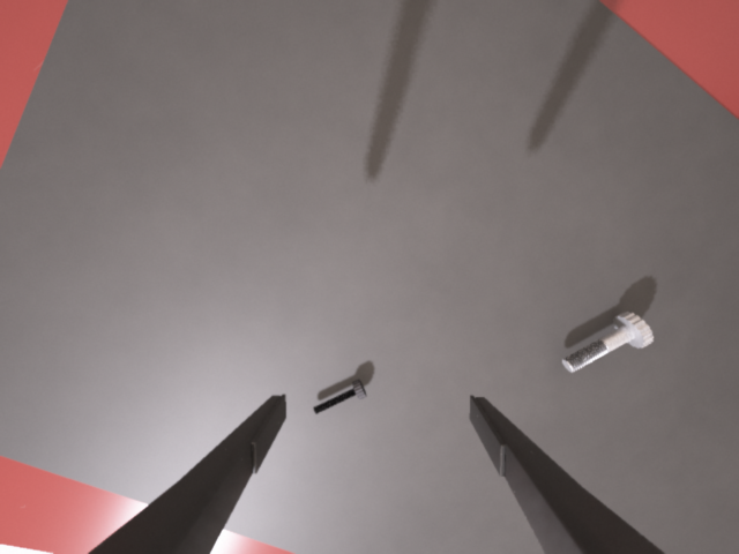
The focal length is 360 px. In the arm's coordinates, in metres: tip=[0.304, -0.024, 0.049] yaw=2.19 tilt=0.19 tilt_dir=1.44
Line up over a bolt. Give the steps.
Bolt: at (343, 397)
Where the gripper would land: (358, 333)
Gap right in the image ~ -0.010 m
Gap up in the image ~ -0.040 m
Image right, in the arm's axes = (cos(yaw), sin(yaw)) = (cos(2.19), sin(2.19)) = (-0.580, 0.814)
Image up, in the arm's axes = (-sin(yaw), cos(yaw)) = (-0.814, -0.580)
Move = gap right * image right + gap up * image up = -0.010 * (-0.580, 0.814) + (-0.040) * (-0.814, -0.580) = (0.038, 0.015) m
Target = tip + move = (0.304, -0.024) + (0.038, 0.015) = (0.342, -0.009) m
Length of the move = sqrt(0.038**2 + 0.015**2) = 0.041 m
Lined up before moving (within 0.02 m)? 0.041 >= 0.02, so no
